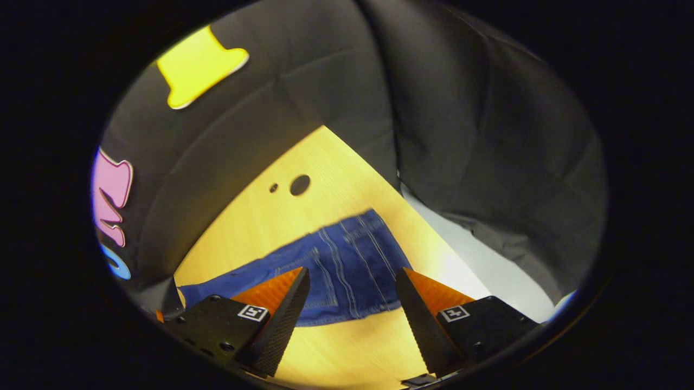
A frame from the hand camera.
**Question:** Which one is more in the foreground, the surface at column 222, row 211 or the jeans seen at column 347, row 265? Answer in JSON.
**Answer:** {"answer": "jeans seen at column 347, row 265"}

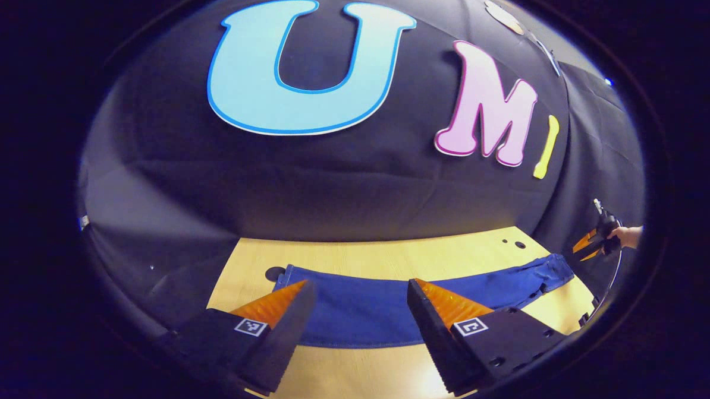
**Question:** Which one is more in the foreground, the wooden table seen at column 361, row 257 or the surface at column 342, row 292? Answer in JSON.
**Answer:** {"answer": "surface at column 342, row 292"}

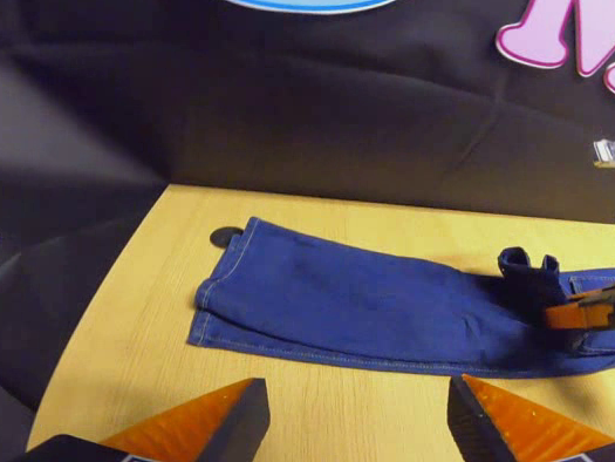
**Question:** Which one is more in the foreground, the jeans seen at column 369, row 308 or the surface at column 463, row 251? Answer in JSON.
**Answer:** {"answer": "jeans seen at column 369, row 308"}

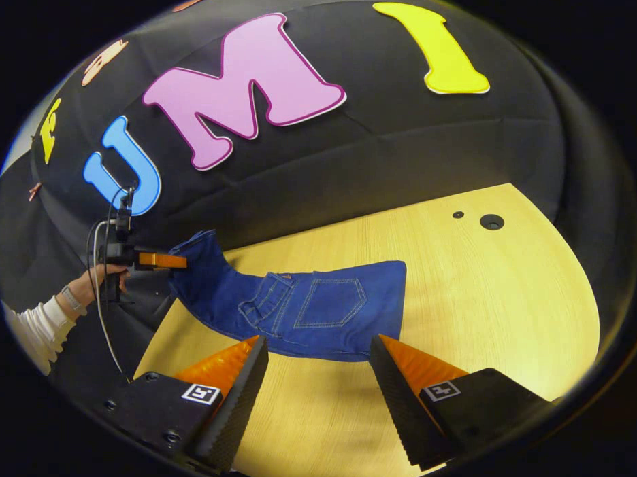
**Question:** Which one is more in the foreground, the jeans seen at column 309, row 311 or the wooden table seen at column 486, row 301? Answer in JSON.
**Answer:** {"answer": "wooden table"}

